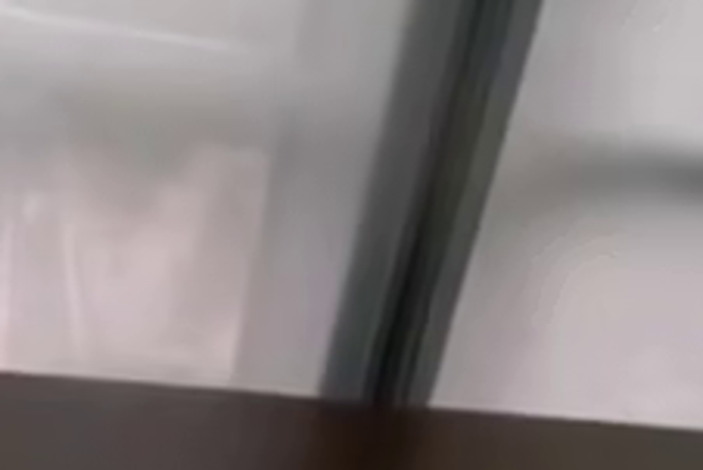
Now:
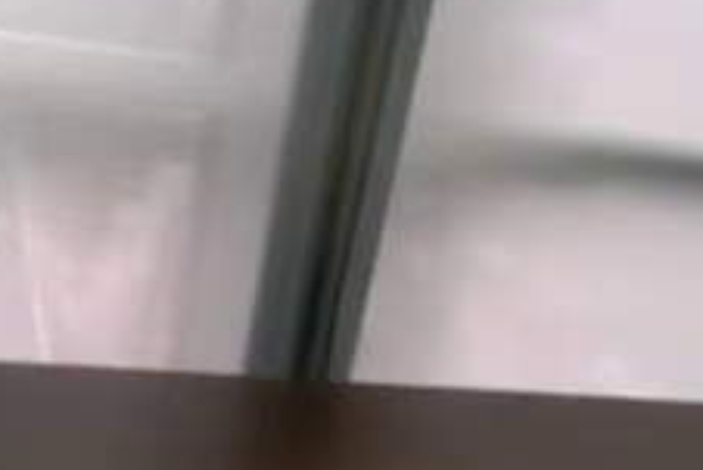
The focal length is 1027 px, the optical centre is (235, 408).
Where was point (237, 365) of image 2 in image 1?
[313, 387]
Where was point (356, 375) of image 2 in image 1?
[437, 399]
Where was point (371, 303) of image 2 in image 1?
[457, 318]
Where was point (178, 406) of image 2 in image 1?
[268, 435]
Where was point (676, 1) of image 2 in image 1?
out of view
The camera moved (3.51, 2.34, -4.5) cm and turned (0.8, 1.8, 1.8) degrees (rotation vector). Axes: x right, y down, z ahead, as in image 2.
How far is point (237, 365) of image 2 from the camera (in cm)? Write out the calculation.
Match in image 1: (313, 387)
Lens distortion: small
With the camera's turn undone = (313, 387) rotated by (-0.8, -1.8, -1.8) degrees = (280, 399)
Disparity in x = 280 - 237 = 43 px
Pixels from centre = 280 - 235 = 45 px
Depth = (focal length × move right - pixels from centre × move ahead) / disparity = (1027 × 3.51 - 45 × (-4.5)) / 43 = (3604.77 - (-202.5)) / 43 = 3807.27 / 43 = 88.5 cm
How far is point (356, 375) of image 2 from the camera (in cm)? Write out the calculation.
Match in image 1: (437, 399)
Lens distortion: small
With the camera's turn undone = (437, 399) rotated by (-0.8, -1.8, -1.8) degrees = (404, 408)
Disparity in x = 404 - 356 = 48 px
Pixels from centre = 404 - 235 = 169 px
Depth = (focal length × move right - pixels from centre × move ahead) / disparity = (1027 × 3.51 - 169 × (-4.5)) / 48 = (3604.77 - (-760.5)) / 48 = 4365.27 / 48 = 90.9 cm
